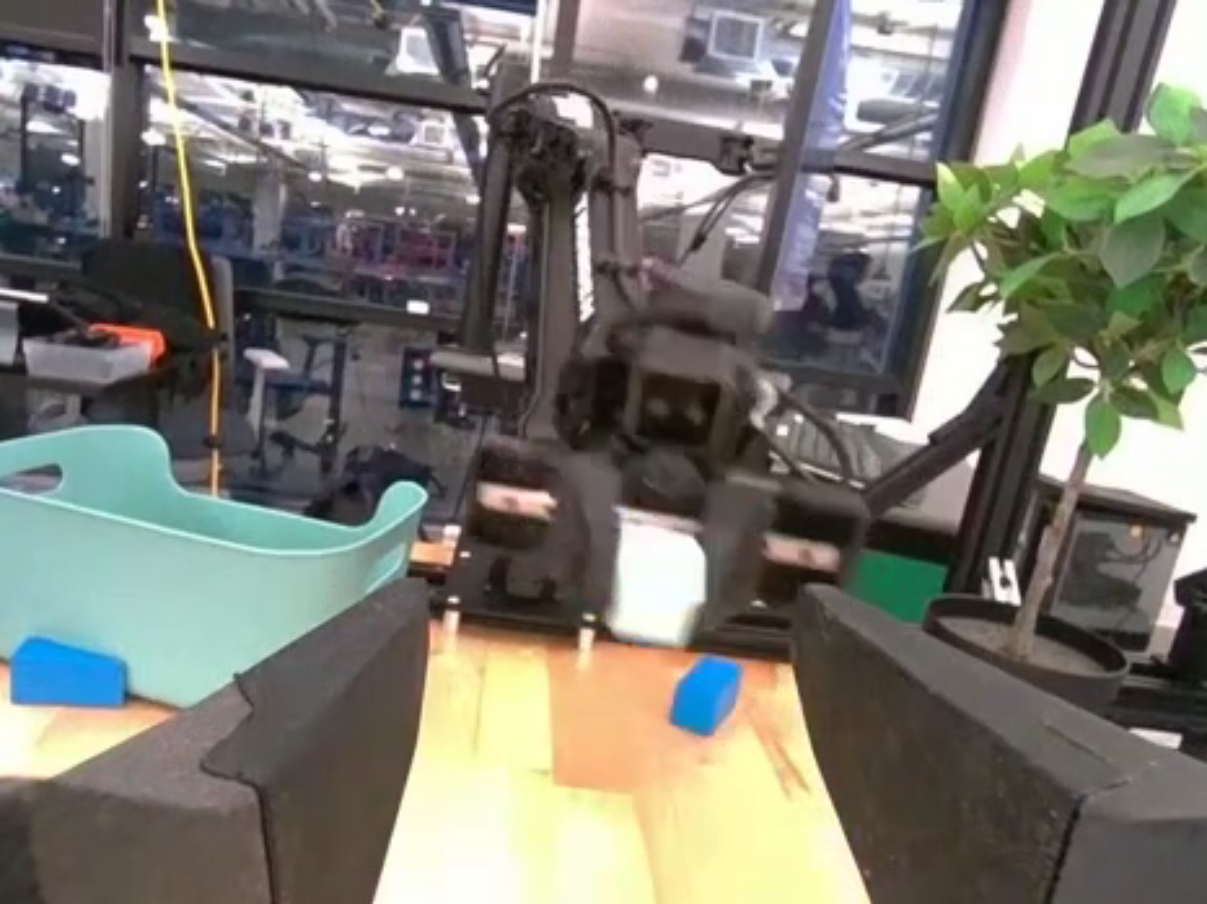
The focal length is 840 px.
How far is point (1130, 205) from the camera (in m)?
0.421
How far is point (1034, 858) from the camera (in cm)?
6.1
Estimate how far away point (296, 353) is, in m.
3.388
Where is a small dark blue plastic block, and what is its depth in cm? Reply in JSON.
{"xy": [66, 674], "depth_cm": 47.1}
